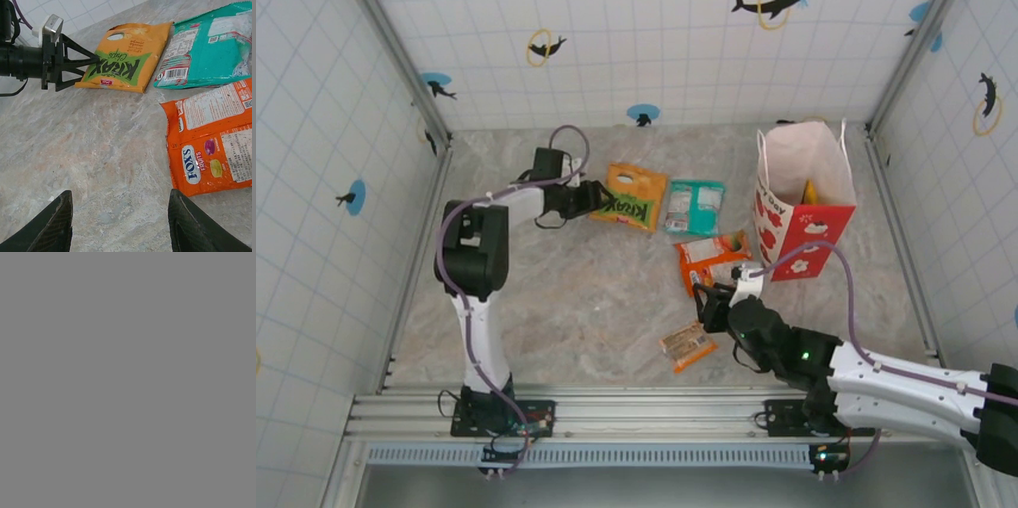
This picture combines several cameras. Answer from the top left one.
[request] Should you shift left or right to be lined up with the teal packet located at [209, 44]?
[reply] right
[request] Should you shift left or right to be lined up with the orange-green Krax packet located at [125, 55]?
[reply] right
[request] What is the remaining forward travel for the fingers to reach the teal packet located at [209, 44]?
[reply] 24.2 cm
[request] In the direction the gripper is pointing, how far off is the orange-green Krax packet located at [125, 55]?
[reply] 34.3 cm
